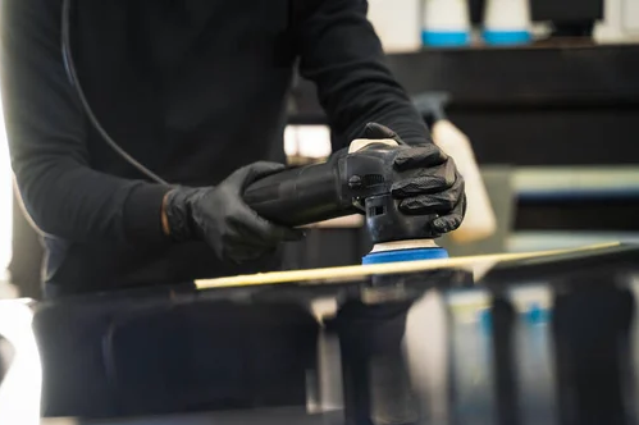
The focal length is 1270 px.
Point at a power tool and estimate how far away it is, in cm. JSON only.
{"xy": [348, 197], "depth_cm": 160.4}
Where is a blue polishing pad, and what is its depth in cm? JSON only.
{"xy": [405, 255], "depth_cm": 153.2}
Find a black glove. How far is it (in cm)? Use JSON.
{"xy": [227, 216], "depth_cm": 185.0}
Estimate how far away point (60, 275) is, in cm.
230.6
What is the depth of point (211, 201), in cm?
188.1
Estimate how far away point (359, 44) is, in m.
2.19
